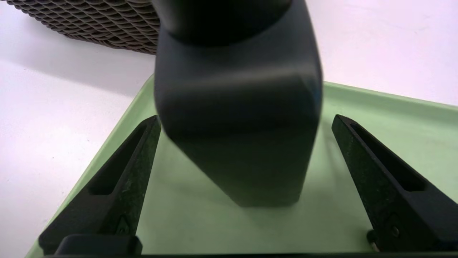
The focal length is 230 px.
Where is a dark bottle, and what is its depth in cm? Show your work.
Pixel: (238, 118)
Edges: (155, 103), (321, 103)
Size in pixels = 321 - 155 = 166 px
Actual size ~ 3.4 cm
Depth = focal length * actual size / size in pixels = 230 * 3.4 / 166 = 4.7 cm
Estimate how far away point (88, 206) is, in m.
0.069
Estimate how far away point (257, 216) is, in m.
0.130
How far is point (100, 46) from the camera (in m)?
0.240
